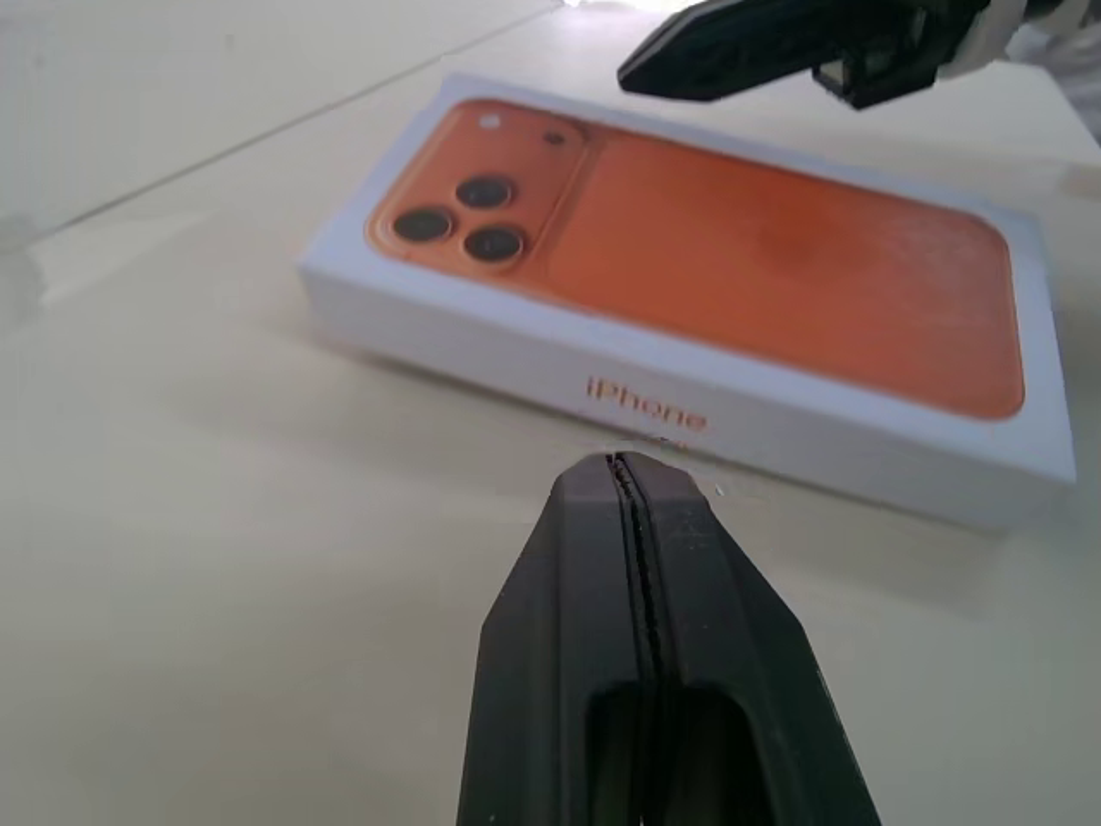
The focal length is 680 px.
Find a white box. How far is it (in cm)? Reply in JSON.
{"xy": [781, 420], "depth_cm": 15.3}
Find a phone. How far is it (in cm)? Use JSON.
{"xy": [819, 276], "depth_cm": 17.3}
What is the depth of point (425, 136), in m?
0.201
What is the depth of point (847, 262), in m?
0.178
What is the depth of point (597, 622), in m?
0.061
